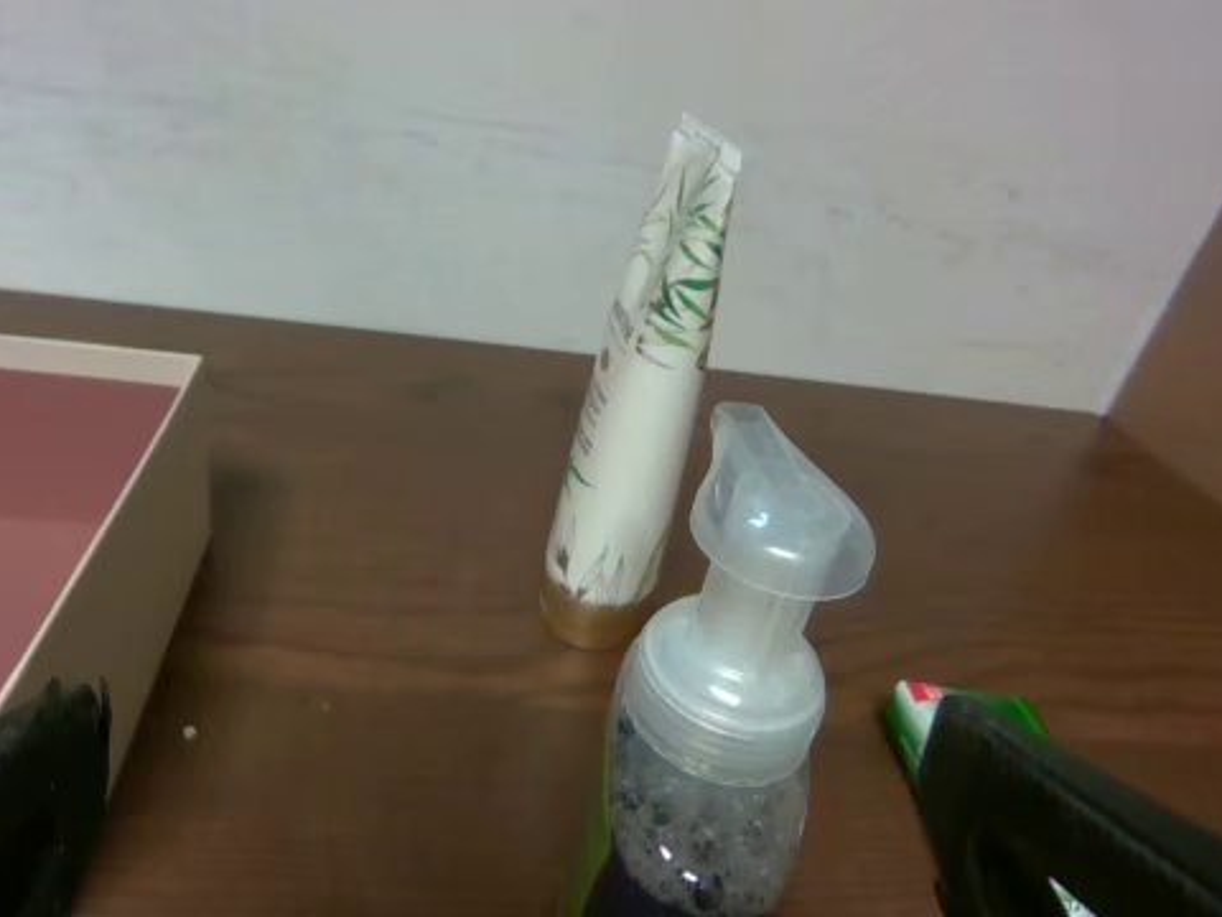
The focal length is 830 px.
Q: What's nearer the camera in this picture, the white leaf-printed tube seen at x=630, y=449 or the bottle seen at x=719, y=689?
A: The bottle
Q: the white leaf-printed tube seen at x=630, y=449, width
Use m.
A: 0.038 m
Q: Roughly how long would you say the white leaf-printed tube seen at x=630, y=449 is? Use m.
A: 0.207 m
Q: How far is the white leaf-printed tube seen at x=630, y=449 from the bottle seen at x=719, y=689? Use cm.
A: 14.6 cm
